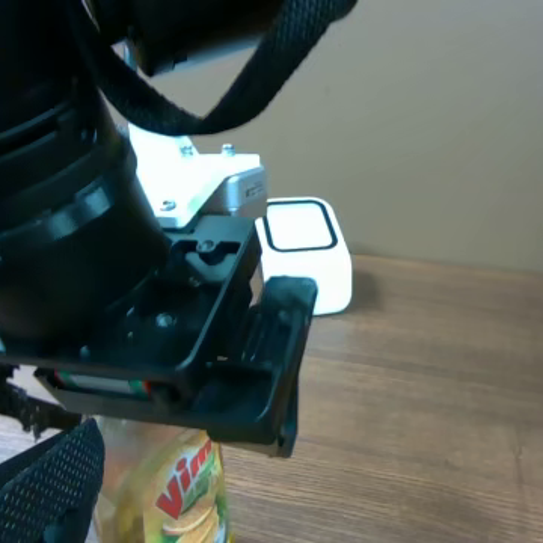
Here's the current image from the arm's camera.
how do i move the hand so it points straight at the bottle, left/right and up/down
Answer in meters. 0.073 metres left and 0.098 metres down
How far in front of the end effector tip, along its axis, is the bottle (meters)? ~0.069 metres
